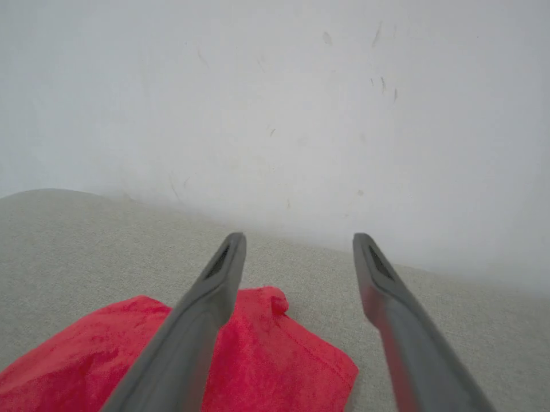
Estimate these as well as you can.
Question: What depth would a depth sensor at the camera report for pixel (171,282) (centimetres)? Answer in JSON.
Answer: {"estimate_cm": 33.2}

Question: What depth would a depth sensor at the camera report for pixel (502,54) (centimetres)? Answer in JSON.
Answer: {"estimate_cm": 29.1}

Question: What depth would a depth sensor at the camera report for pixel (32,292) (centimetres)? Answer in JSON.
Answer: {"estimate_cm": 32.7}

Question: What depth would a depth sensor at the camera report for pixel (319,107) (centimetres)? Answer in JSON.
Answer: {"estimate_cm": 41.0}

